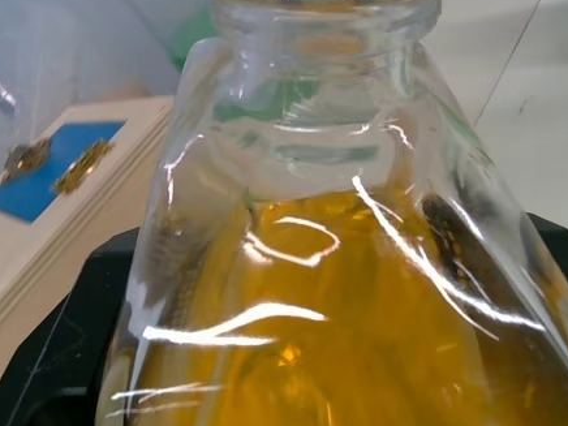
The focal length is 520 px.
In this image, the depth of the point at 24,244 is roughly 0.18 m.
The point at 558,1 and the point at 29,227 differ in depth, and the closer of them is the point at 29,227.
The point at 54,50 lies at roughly 0.30 m from the camera.
